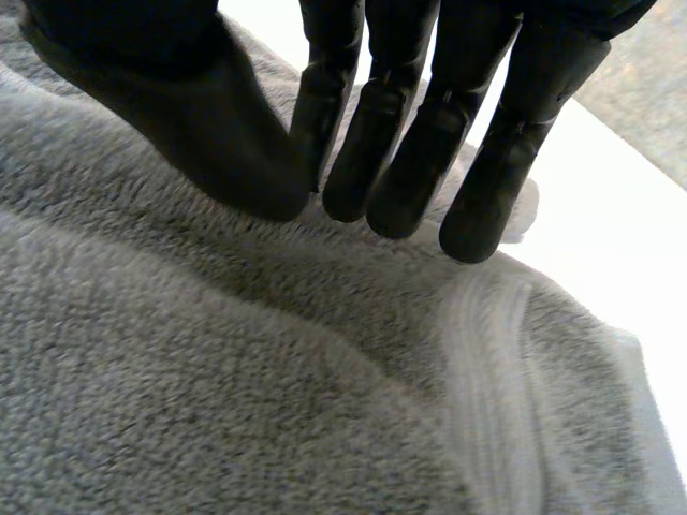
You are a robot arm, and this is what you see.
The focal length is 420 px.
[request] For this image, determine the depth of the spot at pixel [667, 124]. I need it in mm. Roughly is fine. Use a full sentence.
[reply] The spot at pixel [667, 124] appears at a camera distance of 536 millimeters.
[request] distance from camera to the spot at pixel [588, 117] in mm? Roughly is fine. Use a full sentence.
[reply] In this image, the depth of the spot at pixel [588, 117] is roughly 587 millimeters.
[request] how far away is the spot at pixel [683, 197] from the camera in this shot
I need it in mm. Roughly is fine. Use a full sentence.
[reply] From where the picture was taken, the spot at pixel [683, 197] is about 489 millimeters away.
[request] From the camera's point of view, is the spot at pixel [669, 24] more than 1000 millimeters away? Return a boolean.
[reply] false
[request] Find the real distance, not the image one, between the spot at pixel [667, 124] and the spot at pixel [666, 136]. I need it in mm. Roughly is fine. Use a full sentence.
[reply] In the real scene, the spot at pixel [667, 124] and the spot at pixel [666, 136] are separated by 15 millimeters, point to point.
